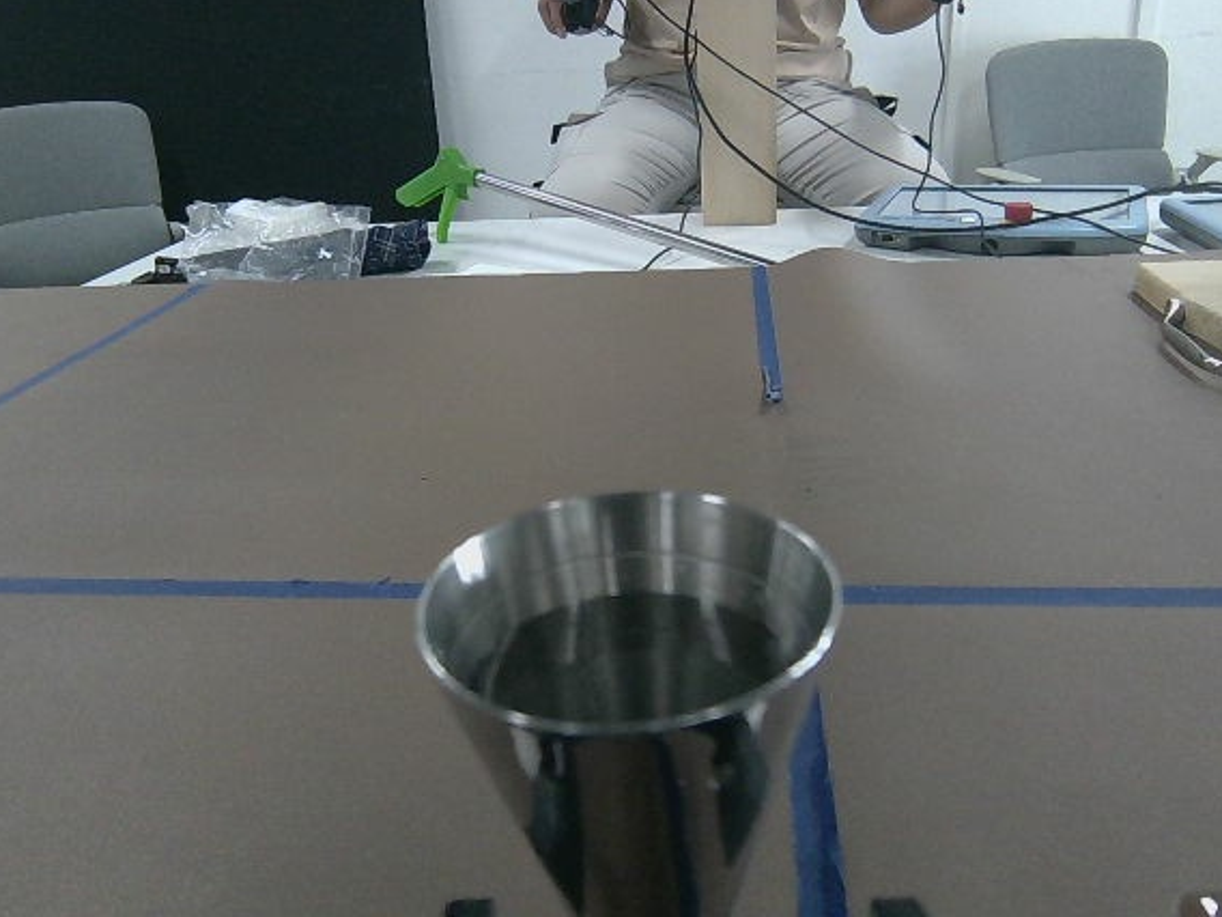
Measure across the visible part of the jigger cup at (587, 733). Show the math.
True size: about 4.8 cm
Endpoints: (543, 863), (669, 494)
Size in the image = sqrt((669 - 543)^2 + (863 - 494)^2) = 390 px
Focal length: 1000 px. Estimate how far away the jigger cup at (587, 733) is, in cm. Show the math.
Distance from the camera = focal length * true size / size in the image = 1000 * 4.8 / 390 = 12.3 cm
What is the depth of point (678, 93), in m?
1.606
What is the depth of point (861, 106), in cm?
151.6
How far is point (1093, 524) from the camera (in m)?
0.346
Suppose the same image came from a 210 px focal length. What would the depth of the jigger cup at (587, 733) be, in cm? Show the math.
Distance from the camera = focal length * true size / size in the image = 210 * 4.8 / 390 = 2.6 cm
